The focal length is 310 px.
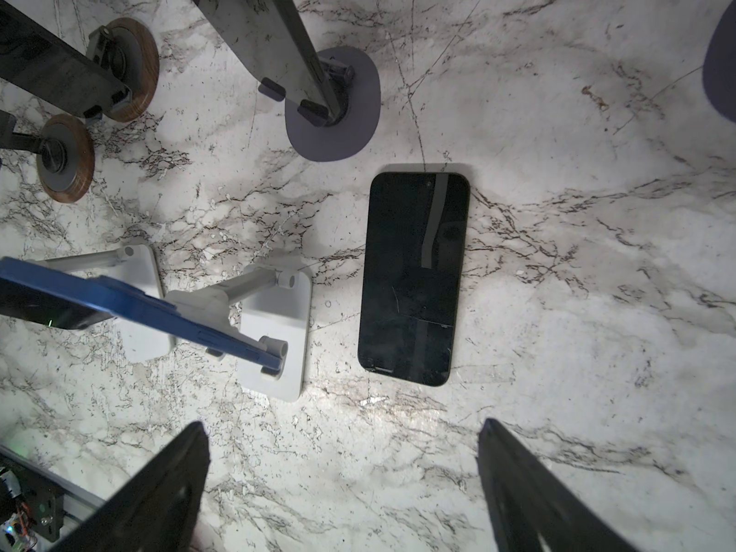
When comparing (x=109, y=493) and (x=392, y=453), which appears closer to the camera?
(x=392, y=453)

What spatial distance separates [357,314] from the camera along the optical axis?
25.5 cm

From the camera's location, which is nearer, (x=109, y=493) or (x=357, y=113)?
(x=357, y=113)

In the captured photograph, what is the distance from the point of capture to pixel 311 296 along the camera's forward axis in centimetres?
25.9

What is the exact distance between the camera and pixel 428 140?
0.229m

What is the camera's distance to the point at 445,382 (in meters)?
0.236

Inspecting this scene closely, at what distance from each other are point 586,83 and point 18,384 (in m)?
0.693

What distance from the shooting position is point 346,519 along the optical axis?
0.276 metres

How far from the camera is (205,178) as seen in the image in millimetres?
279

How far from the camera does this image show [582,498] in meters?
0.230

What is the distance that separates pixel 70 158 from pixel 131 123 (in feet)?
0.294

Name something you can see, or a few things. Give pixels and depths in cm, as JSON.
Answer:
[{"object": "empty stand", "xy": [62, 158], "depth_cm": 30.8}, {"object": "flat phone", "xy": [413, 277], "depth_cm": 23.2}]

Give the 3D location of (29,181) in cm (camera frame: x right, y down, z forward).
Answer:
(-42.5, -11.0, 34.3)

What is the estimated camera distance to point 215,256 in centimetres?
28.5

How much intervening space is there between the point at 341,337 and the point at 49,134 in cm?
40.0

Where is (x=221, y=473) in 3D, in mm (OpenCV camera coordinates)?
(-149, 188, 307)

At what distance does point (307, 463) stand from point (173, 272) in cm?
21.8

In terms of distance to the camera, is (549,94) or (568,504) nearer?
(568,504)
